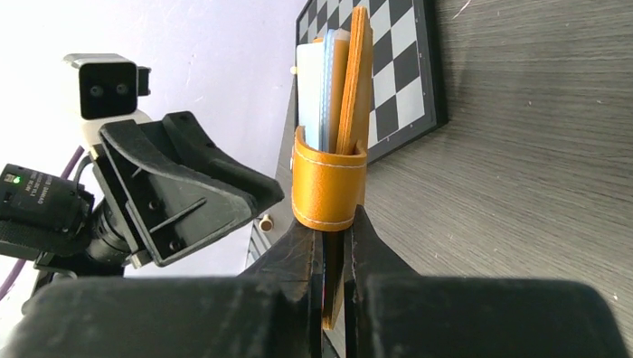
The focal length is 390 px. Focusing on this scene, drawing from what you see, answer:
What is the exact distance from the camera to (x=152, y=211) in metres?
0.261

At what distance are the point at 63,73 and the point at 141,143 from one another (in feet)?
0.263

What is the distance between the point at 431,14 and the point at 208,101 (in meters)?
0.504

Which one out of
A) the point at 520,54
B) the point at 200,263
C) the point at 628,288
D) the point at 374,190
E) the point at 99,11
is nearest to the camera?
the point at 628,288

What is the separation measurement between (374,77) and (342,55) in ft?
0.971

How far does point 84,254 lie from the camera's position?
337 mm

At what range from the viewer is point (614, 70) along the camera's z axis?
19.3 cm

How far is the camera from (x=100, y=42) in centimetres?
65.4

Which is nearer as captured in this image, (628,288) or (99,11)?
(628,288)

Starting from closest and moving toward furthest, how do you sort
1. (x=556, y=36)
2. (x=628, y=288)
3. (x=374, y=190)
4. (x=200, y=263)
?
(x=628, y=288) < (x=556, y=36) < (x=374, y=190) < (x=200, y=263)

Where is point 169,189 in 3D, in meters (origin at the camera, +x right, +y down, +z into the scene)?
(-0.094, 0.006, 0.259)

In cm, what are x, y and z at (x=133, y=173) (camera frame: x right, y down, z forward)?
(-11.9, -0.4, 26.3)

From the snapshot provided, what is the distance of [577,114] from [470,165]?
0.085m

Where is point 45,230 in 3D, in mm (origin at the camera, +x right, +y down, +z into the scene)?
(-198, 37, 302)

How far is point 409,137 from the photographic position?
32.2 cm

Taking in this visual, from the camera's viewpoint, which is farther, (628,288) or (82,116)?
(82,116)

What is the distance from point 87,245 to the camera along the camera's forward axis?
0.330m

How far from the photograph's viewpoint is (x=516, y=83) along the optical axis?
250mm

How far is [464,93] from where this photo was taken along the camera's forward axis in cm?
29.5

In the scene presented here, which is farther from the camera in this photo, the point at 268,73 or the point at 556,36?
the point at 268,73

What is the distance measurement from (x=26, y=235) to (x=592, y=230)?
0.368 metres

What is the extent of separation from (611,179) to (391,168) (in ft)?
0.678

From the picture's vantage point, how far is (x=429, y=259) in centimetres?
31.7
